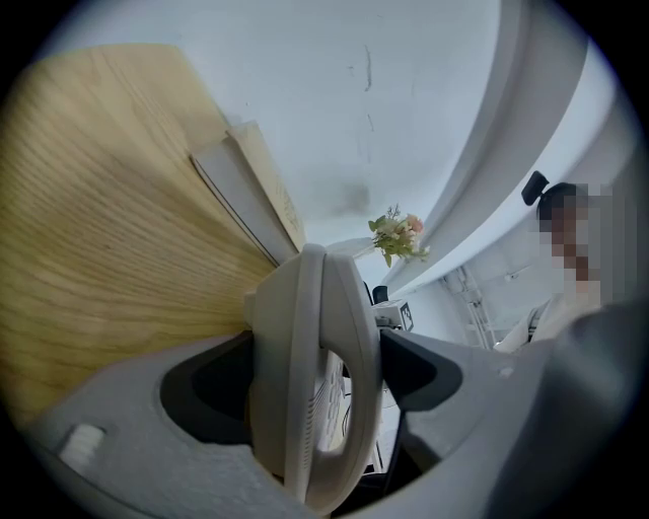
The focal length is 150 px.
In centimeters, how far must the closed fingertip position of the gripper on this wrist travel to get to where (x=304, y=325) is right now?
5.1

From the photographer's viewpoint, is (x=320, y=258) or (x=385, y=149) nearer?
(x=320, y=258)

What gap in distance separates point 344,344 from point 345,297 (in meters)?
0.022

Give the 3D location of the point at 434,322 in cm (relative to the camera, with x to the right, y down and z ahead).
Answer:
(217.5, 127.3, 246.5)

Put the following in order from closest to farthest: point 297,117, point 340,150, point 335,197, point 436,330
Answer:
point 297,117, point 340,150, point 335,197, point 436,330

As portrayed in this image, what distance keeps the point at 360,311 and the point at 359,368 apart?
0.088 ft

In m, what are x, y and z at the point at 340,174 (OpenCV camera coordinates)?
(0.044, -0.206, 0.352)

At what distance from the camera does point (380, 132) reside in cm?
26.8

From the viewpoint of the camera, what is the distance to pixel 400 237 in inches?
15.28

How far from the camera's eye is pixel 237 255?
14.4 cm

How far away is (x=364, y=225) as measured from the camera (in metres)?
0.587

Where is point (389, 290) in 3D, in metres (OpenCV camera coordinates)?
(0.928, 0.454, 1.992)

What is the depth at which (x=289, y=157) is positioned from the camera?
0.279 meters

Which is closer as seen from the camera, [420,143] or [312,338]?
[312,338]

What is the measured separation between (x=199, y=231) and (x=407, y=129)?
0.433m

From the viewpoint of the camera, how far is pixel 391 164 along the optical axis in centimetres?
35.4

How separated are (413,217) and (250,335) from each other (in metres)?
0.428

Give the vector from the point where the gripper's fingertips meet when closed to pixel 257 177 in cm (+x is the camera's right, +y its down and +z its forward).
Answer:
(-7.0, -12.9, 2.0)

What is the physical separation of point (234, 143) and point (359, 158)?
308mm

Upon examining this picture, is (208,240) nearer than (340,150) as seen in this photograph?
Yes

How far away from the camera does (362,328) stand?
0.213 ft

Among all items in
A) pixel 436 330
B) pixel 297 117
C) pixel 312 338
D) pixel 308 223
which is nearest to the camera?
pixel 312 338

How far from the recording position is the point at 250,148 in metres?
0.131

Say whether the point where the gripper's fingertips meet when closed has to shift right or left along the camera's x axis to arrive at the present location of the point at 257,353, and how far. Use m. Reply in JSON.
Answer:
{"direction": "left", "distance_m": 0.046}

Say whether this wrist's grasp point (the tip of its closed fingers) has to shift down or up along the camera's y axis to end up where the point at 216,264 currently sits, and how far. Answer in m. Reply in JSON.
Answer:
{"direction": "up", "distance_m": 0.048}

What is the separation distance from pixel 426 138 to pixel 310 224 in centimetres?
41.7

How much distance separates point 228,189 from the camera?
0.127 m
